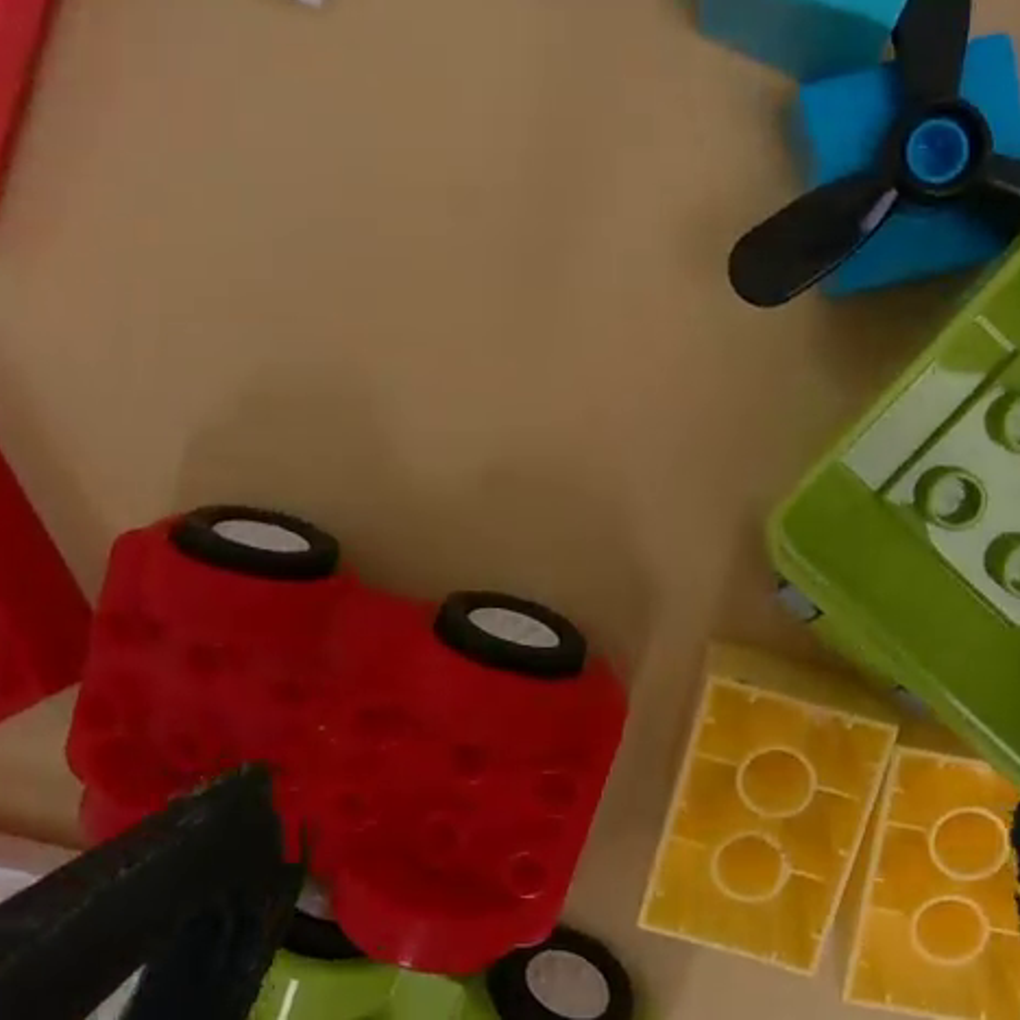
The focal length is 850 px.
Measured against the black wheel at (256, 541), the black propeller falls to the right in the image.
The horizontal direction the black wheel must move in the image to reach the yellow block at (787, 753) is right.
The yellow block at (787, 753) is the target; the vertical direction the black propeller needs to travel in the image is down.
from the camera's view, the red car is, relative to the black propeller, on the left.
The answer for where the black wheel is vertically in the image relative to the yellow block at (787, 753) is up.
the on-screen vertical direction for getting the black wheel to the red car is down
